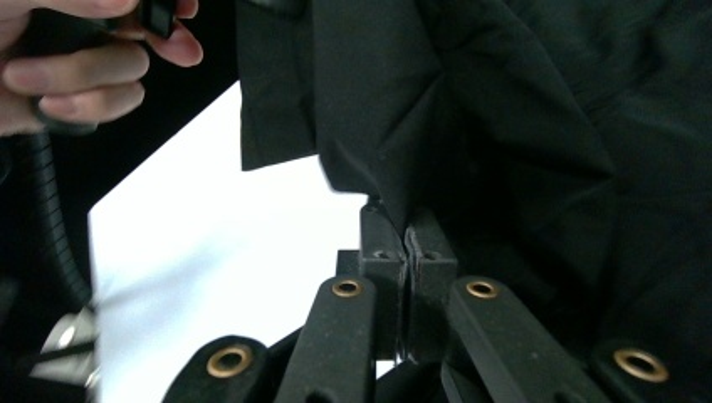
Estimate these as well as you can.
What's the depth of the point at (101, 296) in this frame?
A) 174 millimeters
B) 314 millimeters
B

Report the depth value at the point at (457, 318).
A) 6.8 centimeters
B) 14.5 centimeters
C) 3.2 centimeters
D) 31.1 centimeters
A

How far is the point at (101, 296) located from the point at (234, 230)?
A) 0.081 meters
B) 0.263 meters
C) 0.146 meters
C

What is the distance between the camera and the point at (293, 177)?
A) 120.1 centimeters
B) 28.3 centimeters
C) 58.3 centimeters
B

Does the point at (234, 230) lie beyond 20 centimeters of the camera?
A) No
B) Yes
B

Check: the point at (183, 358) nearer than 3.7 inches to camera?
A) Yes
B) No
B

